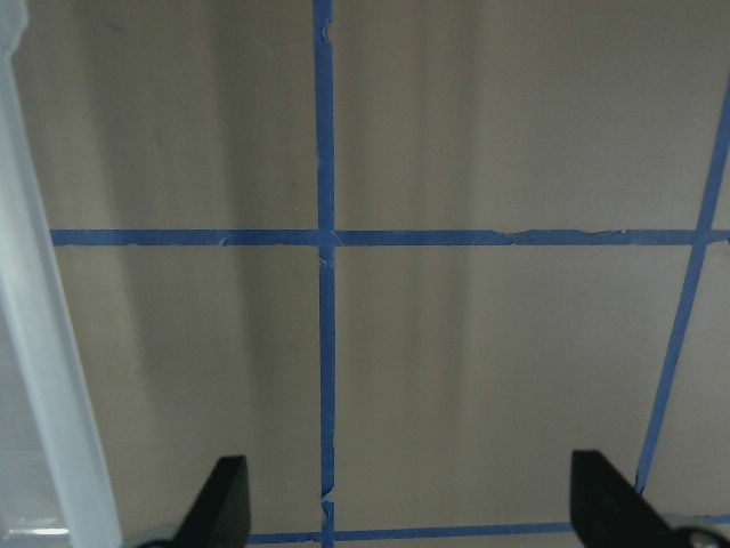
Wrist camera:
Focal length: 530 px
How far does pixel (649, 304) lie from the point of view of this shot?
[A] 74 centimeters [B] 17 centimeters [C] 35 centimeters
[C] 35 centimeters
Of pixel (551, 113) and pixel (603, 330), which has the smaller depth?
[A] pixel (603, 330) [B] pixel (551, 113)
[B] pixel (551, 113)
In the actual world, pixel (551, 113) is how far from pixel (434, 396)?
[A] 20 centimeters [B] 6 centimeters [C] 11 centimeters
[A] 20 centimeters
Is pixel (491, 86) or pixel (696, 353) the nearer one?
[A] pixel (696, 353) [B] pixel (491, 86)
[B] pixel (491, 86)
